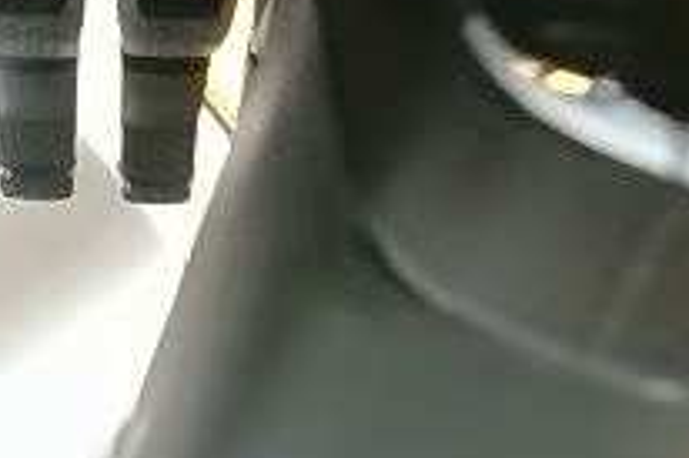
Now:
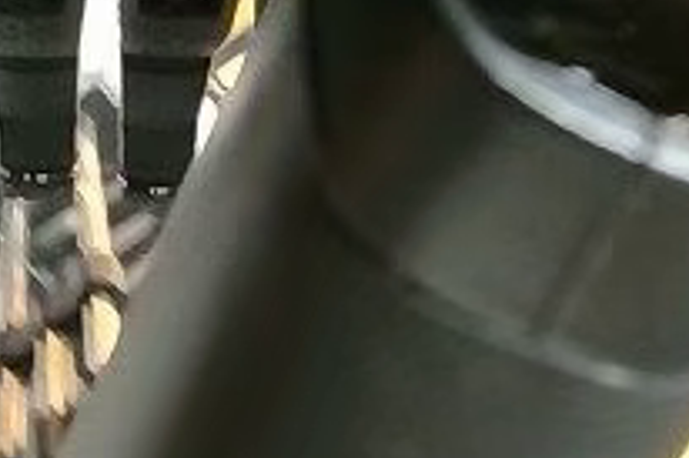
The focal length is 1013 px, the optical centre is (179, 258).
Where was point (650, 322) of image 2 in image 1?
on the gripper
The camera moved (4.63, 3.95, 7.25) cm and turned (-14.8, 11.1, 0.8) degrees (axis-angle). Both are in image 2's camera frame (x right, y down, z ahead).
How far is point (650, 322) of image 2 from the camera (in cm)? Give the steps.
In image 1: it moves with the camera, so can't triangulate
Estimated depth ≈ 5.1 cm
